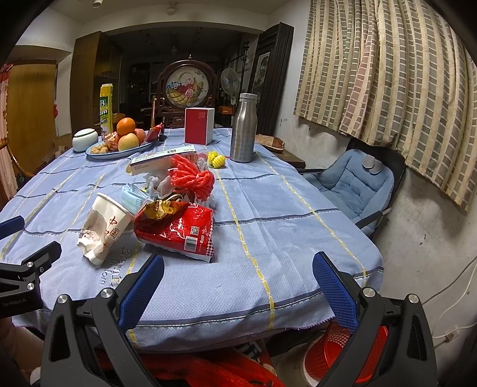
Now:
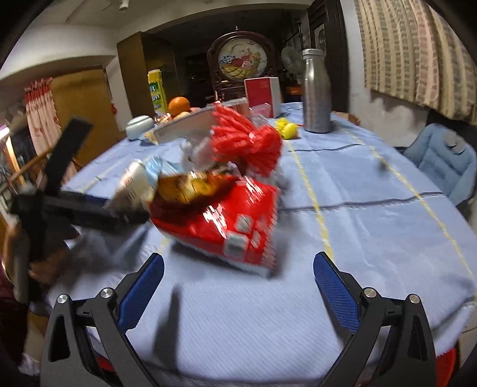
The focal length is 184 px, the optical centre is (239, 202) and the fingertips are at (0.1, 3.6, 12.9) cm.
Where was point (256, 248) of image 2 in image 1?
[203, 245]
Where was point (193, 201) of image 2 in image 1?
[163, 218]
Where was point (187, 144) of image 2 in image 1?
[155, 179]
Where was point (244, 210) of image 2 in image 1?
[194, 223]
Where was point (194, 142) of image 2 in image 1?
[159, 177]
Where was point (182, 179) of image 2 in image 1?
[157, 204]
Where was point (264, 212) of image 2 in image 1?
[206, 224]
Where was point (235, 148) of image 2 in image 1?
[187, 184]
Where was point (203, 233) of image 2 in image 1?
[171, 237]
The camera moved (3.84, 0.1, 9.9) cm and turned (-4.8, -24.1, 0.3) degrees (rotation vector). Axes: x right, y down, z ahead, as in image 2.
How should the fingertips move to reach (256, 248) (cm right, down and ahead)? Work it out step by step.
Same point in image 1: (203, 245)
Lens distortion: too large to triangulate
Estimated depth ≈ 12.4 cm
Right of the camera = (x − centre x) × depth / focal length = (256 − 239) × 12.4 / 184 = 1.1 cm
Down from the camera = (y − centre y) × depth / focal length = (248 − 202) × 12.4 / 184 = 3.1 cm
From the fingertips = (right, down, depth) − fingertips = (1.1, 3.1, 12.4) − (0.1, 3.6, 12.9) = (1.0, -0.5, -0.5) cm
Would the fingertips close on that exact spot? yes
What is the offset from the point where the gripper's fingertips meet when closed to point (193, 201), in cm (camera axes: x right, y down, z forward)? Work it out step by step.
Same point in image 1: (163, 218)
Lens distortion: too large to triangulate
Estimated depth ≈ 14.2 cm
Right of the camera ≈ -3.7 cm
Down from the camera ≈ -0.1 cm
From the fingertips = (right, down, depth) − fingertips = (-3.7, -0.1, 14.2) − (0.1, 3.6, 12.9) = (-3.8, -3.7, 1.3) cm
Would the fingertips close on that exact spot? no
